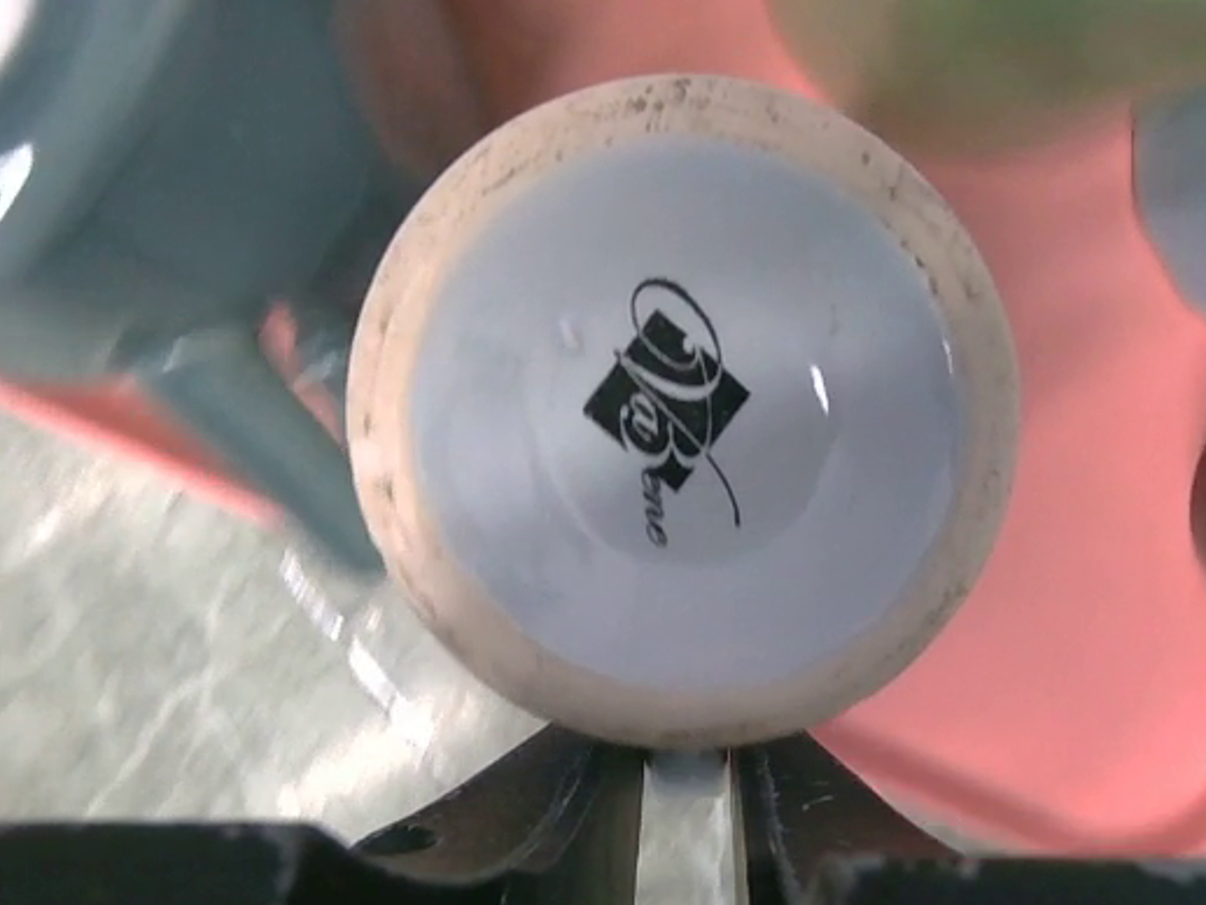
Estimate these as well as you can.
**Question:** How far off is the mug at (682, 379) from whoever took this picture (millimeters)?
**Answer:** 93 mm

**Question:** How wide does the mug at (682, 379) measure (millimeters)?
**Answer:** 69 mm

